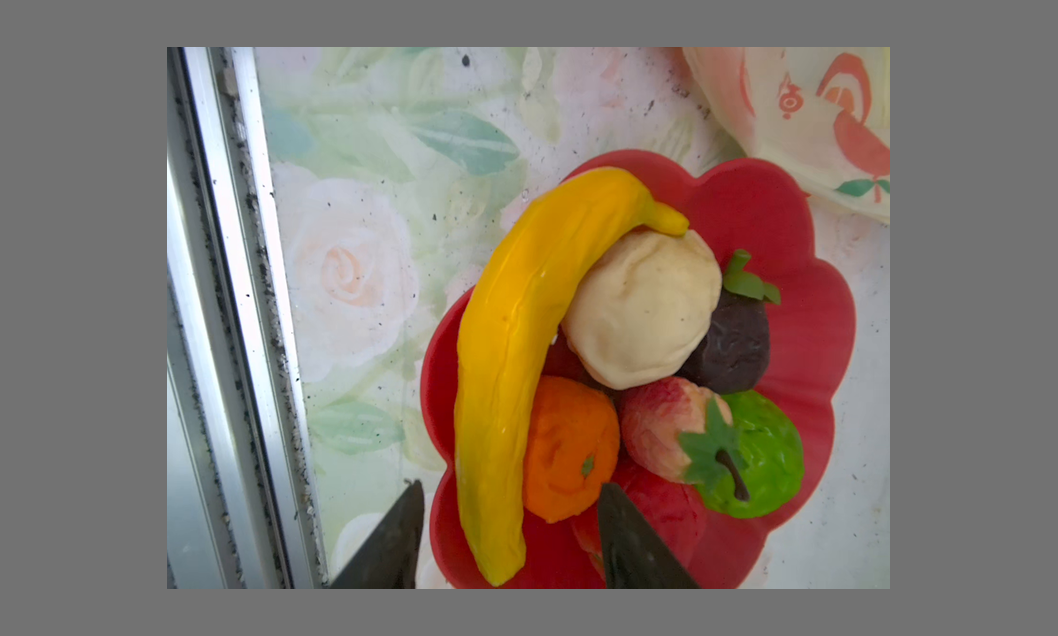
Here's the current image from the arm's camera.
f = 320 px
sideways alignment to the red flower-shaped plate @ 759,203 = right 13 centimetres
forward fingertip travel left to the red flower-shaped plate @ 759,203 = 11 centimetres
